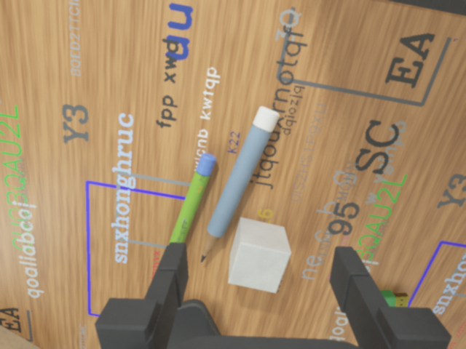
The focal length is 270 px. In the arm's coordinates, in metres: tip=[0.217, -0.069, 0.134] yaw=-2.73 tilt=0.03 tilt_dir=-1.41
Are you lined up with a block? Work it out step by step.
Block: pixel (258, 255)
Going straight down, the gripper lands at: (254, 208)
Gap right in the picture: about 0.002 m
Gap up in the picture: about -0.017 m
Picture right, in the arm's axes = (cos(yaw), sin(yaw)) = (cos(-2.73), sin(-2.73)) = (-0.916, -0.400)
Picture up, in the arm's axes = (-sin(yaw), cos(yaw)) = (0.400, -0.916)
Move = gap right * picture right + gap up * picture up = 0.002 * (-0.916, -0.400) + (-0.017) * (0.400, -0.916) = (-0.009, 0.015) m
Goal = tip + move = (0.217, -0.069) + (-0.009, 0.015) = (0.208, -0.054) m
Distance to move = sqrt((-0.009)^2 + 0.015^2) = 0.017 m
Lined up (within 0.02 m)? 0.017 < 0.02, so yes
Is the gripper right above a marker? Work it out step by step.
Marker: pixel (240, 176)
Going straight down, the gripper lands at: (254, 208)
Gap right in the picture: about -0.010 m
Gap up in the picture: about 0.033 m
Picture right, in the arm's axes = (cos(yaw), sin(yaw)) = (cos(-2.73), sin(-2.73)) = (-0.916, -0.400)
Picture up, in the arm's axes = (-sin(yaw), cos(yaw)) = (0.400, -0.916)
Move = gap right * picture right + gap up * picture up = -0.010 * (-0.916, -0.400) + 0.033 * (0.400, -0.916) = (0.022, -0.026) m
Goal = tip + move = (0.217, -0.069) + (0.022, -0.026) = (0.239, -0.095) m
Distance to move = sqrt(0.022^2 + (-0.026)^2) = 0.034 m
Lined up (within 0.02 m)? 0.034 >= 0.02, so no
